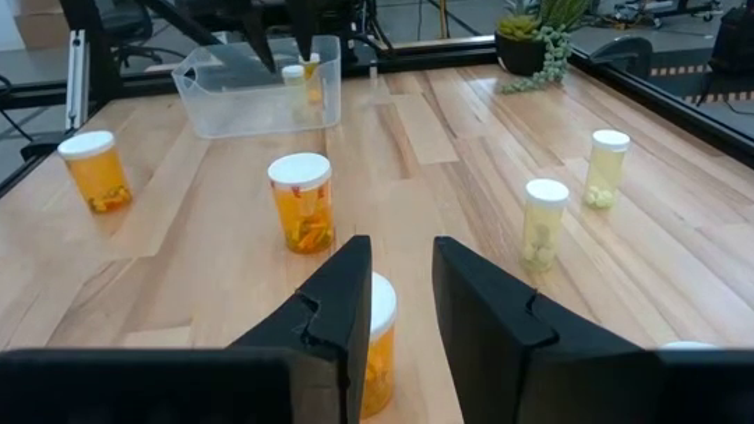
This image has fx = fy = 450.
- tool tip to the white cap at (300, 170), distance please
Round it. Answer in a sentence.
- The white cap at (300, 170) lies roughly 22 cm from the fingertips.
